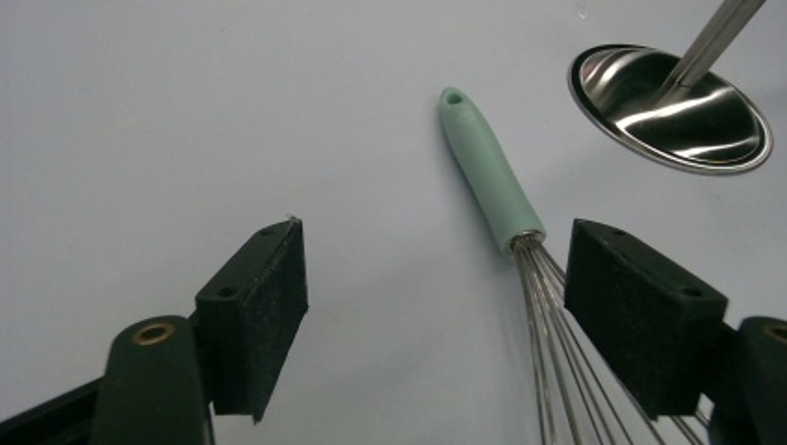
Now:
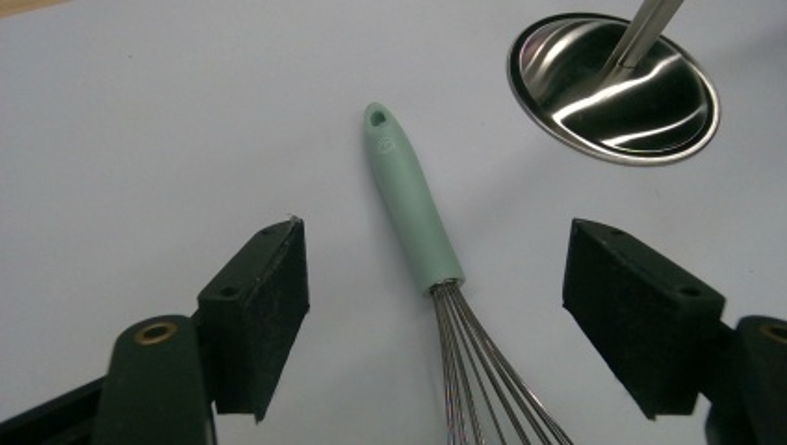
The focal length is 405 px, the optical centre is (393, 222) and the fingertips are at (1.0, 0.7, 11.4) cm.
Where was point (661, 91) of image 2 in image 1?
[719, 111]
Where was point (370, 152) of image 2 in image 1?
[446, 125]
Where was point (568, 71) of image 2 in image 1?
[629, 85]
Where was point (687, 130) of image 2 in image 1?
[744, 148]
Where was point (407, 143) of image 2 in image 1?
[483, 119]
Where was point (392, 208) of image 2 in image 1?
[469, 171]
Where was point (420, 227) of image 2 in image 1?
[497, 184]
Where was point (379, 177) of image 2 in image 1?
[455, 145]
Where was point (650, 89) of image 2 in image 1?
[709, 109]
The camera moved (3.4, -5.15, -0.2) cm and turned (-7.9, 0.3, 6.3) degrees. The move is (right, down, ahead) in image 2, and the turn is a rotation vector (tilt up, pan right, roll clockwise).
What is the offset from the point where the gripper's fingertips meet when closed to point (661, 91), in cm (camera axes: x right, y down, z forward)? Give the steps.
Match in image 1: (719, 111)
Lens distortion: small
Corrected for the turn = (719, 111) rotated by (7.9, -0.3, -6.3) degrees = (716, 11)
Shift in y = 11 − 91 = -80 px
Pixels from centre = 11 − 222 = -211 px
Depth = (focal length × move down − pixels from centre × move ahead) ÷ shift = (405 × (-5.15) − (-211) × (-0.2)) ÷ (-80) = (-2085.75 − 42.2) ÷ (-80) = -2127.95 ÷ (-80) = 26.6 cm
Right of the camera ≈ 17.8 cm
Down from the camera ≈ -8.7 cm
From the fingertips = (right, down, depth) − fingertips = (17.8, -8.7, 26.6) − (1.0, 0.7, 11.4) = (16.8, -9.4, 15.2) cm
Would the fingertips close on that exact spot? no
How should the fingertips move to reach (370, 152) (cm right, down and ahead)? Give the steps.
Match in image 1: (446, 125)
Lens distortion: small
Corrected for the turn = (446, 125) rotated by (7.9, -0.3, -6.3) degrees = (432, 58)
Shift in y = 58 − 152 = -94 px
Pixels from centre = 58 − 222 = -164 px
Depth = (focal length × move down − pixels from centre × move ahead) ÷ shift = (405 × (-5.15) − (-164) × (-0.2)) ÷ (-94) = (-2085.75 − 32.8) ÷ (-94) = -2118.55 ÷ (-94) = 22.5 cm
Right of the camera = (x − centre x) × depth ÷ focal length = (370 − 393) × 22.5 ÷ 405 = -1.3 cm
Down from the camera = (y − centre y) × depth ÷ focal length = (152 − 222) × 22.5 ÷ 405 = -3.9 cm
From the fingertips = (right, down, depth) − fingertips = (-1.3, -3.9, 22.5) − (1.0, 0.7, 11.4) = (-2.3, -4.6, 11.1) cm
Would the fingertips close on that exact spot? no
